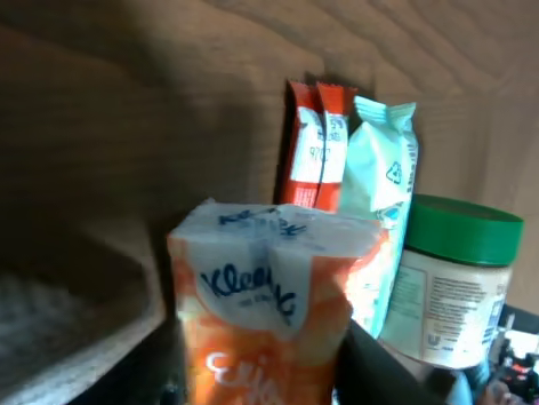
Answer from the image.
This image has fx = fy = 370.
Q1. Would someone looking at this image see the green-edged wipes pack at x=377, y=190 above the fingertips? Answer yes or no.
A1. Yes.

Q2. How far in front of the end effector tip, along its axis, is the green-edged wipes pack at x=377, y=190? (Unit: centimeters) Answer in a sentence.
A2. The forward offset of the green-edged wipes pack at x=377, y=190 from the gripper's fingertips along the gripper's pointing direction is 6.1 centimeters.

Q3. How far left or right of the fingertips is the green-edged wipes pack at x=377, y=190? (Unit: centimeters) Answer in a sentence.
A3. The lateral offset of the green-edged wipes pack at x=377, y=190 from the gripper fingertips is 4.8 centimeters to the right.

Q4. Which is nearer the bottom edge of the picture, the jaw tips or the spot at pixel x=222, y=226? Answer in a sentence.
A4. The jaw tips are closer to the bottom edge than the spot at pixel x=222, y=226.

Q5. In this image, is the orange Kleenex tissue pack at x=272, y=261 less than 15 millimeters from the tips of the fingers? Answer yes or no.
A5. no

